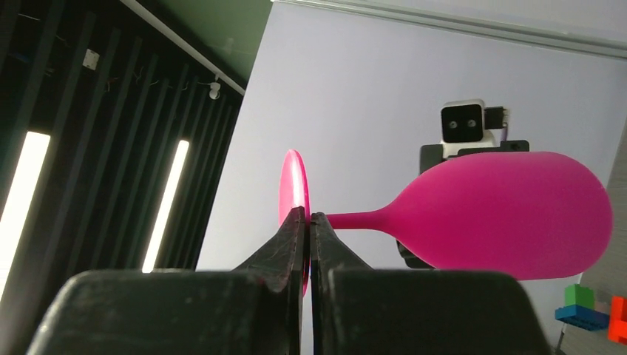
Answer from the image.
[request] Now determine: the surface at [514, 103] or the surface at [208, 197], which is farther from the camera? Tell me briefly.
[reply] Probably the surface at [208, 197].
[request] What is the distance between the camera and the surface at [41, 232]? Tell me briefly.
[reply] Looks like 1.65 m.
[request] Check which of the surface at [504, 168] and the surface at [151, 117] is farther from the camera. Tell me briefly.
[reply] That would be the surface at [151, 117].
